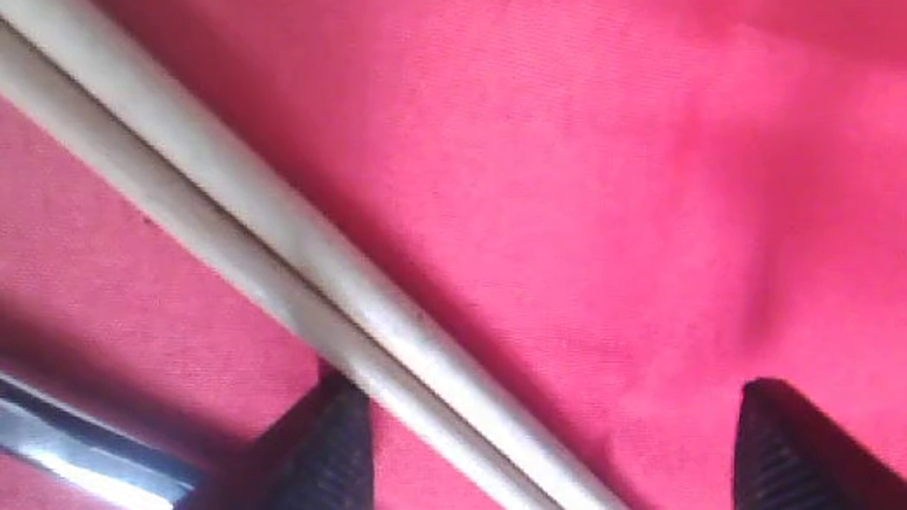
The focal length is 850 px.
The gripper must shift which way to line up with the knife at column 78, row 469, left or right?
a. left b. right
a. left
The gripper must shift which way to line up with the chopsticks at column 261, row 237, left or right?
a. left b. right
a. left
